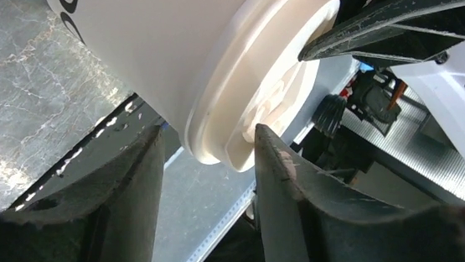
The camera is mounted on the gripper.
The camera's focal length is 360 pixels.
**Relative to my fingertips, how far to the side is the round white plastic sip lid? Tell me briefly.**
Looks like 0.017 m right.

